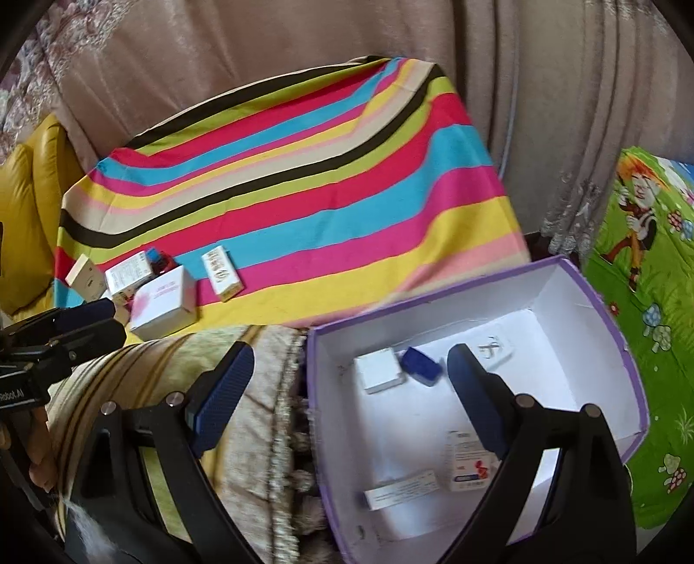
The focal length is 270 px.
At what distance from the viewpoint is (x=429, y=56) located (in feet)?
1.31

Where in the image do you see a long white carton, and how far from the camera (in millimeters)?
(401, 488), 189 millimeters

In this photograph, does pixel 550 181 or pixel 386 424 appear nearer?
pixel 386 424

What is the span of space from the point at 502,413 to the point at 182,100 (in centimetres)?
83.0

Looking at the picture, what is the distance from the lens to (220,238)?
0.34 m

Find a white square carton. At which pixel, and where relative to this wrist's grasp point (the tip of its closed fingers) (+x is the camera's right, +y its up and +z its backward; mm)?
[380, 369], offset (29, -72, -146)

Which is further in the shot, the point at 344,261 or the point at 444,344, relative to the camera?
the point at 444,344

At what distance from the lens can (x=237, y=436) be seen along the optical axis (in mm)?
129

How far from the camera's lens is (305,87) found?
1.771ft

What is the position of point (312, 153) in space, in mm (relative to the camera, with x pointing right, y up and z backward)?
(-75, 220, -468)

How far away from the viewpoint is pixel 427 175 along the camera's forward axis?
287 millimetres

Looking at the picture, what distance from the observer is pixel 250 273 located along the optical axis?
0.959ft

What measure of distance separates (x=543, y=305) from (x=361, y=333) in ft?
0.81

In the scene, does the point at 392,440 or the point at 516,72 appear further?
the point at 516,72

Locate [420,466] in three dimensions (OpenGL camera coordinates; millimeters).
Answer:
(73, -209, -220)

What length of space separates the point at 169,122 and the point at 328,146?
1.630ft

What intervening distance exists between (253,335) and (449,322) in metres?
0.21

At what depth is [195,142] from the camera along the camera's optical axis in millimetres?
577

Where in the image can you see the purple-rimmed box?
(604, 316)

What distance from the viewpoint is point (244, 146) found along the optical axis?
55.8 centimetres
